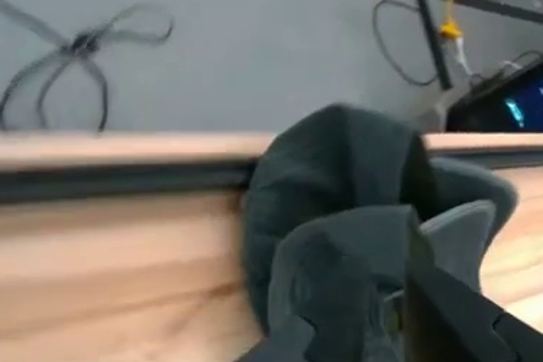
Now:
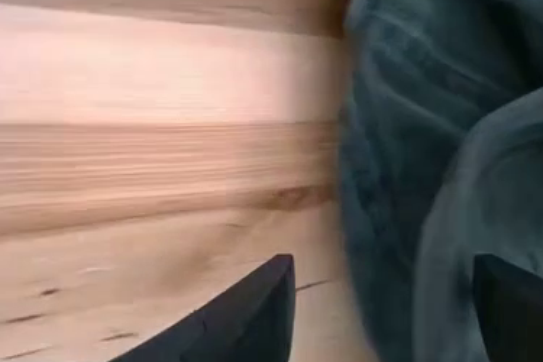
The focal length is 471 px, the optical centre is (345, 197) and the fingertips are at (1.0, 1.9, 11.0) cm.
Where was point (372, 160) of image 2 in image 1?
[256, 268]
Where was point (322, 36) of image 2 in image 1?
[229, 215]
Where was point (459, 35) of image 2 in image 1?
[293, 206]
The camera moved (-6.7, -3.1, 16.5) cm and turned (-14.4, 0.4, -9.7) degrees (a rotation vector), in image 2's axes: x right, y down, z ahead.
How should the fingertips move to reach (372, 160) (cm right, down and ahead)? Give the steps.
Same point in image 1: (256, 268)
Lens distortion: small
Without the rotation = (256, 268) rotated by (14.4, -0.4, 9.7) degrees = (252, 133)
Disparity in x = 252 - 372 = -120 px
Pixels from centre = 252 - 345 = -93 px
Depth = (focal length * move right - pixels from centre * move ahead) / disparity = (471 * (-6.7) - (-93) * 16.5) / (-120) = (-3155.7 - (-1534.5)) / (-120) = -1621.2 / (-120) = 13.5 cm
Right of the camera = (x - centre x) * depth / focal length = (372 - 345) * 13.5 / 471 = 0.8 cm
Down from the camera = (y - centre y) * depth / focal length = (160 - 197) * 13.5 / 471 = -1.1 cm
From the fingertips = (right, down, depth) - fingertips = (0.8, -1.1, 13.5) - (1.0, 1.9, 11.0) = (-0.2, -3.0, 2.5) cm
Is that point where the fingertips would close? no
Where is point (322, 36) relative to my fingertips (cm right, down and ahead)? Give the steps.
Same point in image 1: (229, 215)
Lens distortion: small
Without the rotation = (229, 215) rotated by (14.4, -0.4, 9.7) degrees = (231, 75)
Disparity in x = 231 - 322 = -91 px
Pixels from centre = 231 - 345 = -114 px
Depth = (focal length * move right - pixels from centre * move ahead) / disparity = (471 * (-6.7) - (-114) * 16.5) / (-91) = (-3155.7 - (-1881)) / (-91) = -1274.7 / (-91) = 14.0 cm
Right of the camera = (x - centre x) * depth / focal length = (322 - 345) * 14.0 / 471 = -0.7 cm
Down from the camera = (y - centre y) * depth / focal length = (36 - 197) * 14.0 / 471 = -4.8 cm
From the fingertips = (right, down, depth) - fingertips = (-0.7, -4.8, 14.0) - (1.0, 1.9, 11.0) = (-1.7, -6.7, 3.0) cm
Is that point where the fingertips would close? no
